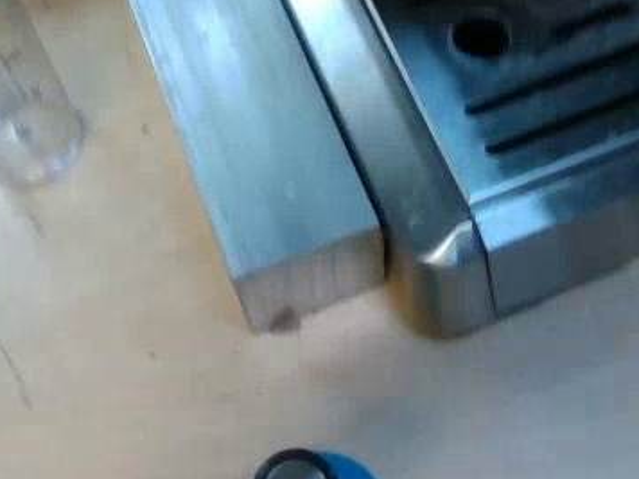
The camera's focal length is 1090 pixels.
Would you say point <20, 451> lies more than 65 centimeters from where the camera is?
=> No.
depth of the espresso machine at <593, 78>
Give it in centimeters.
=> 35.1
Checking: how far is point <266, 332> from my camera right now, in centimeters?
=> 38.9
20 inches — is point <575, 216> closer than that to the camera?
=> Yes.
